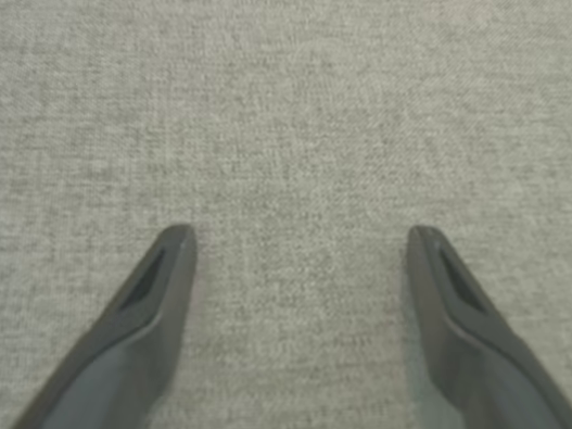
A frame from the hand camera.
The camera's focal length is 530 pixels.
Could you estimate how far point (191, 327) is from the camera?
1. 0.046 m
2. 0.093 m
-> 2. 0.093 m
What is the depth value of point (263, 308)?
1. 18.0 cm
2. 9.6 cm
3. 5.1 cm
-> 2. 9.6 cm
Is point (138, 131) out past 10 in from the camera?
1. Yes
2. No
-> 2. No
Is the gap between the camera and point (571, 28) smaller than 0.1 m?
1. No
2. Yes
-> 1. No
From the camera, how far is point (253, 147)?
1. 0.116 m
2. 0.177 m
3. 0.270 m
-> 1. 0.116 m
